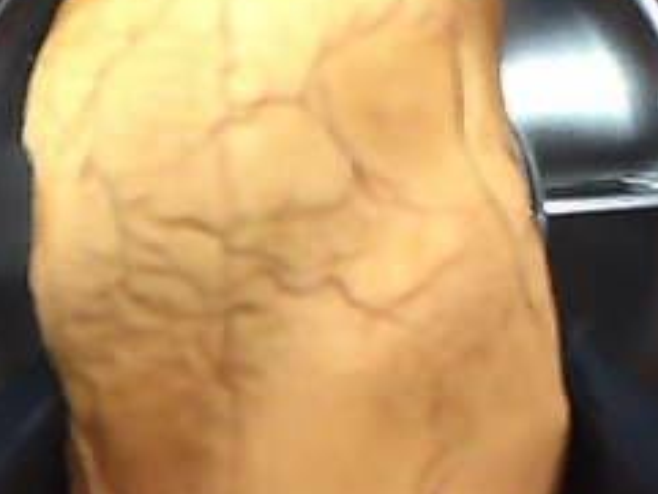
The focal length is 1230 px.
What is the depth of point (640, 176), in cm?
18.0
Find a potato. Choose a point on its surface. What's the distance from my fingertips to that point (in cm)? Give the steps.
Where the fingertips would meet: at (321, 381), depth ≈ 12.3 cm
Potato: at (290, 339), depth ≈ 9.8 cm
Ahead = object depth - fingertip depth = 9.8 - 12.3 = -2.5 cm
Right of the fingertips ≈ -0.3 cm
Down from the fingertips ≈ -0.9 cm
Total distance = √(ahead² + right² + down²) = √((-2.5)² + (-0.3)² + (-0.9)²) = 2.7 cm
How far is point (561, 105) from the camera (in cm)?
17.9
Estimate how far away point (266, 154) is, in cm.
10.0
